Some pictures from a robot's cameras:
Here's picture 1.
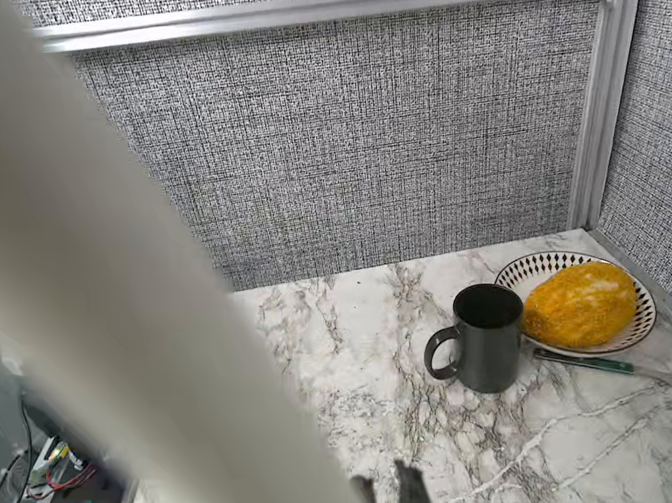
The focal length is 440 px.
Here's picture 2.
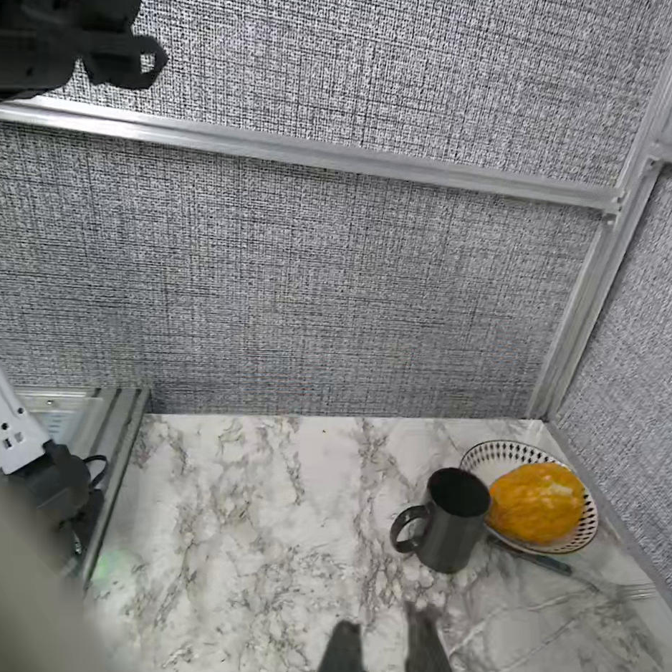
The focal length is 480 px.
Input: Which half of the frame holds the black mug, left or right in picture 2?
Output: right
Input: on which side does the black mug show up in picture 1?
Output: right
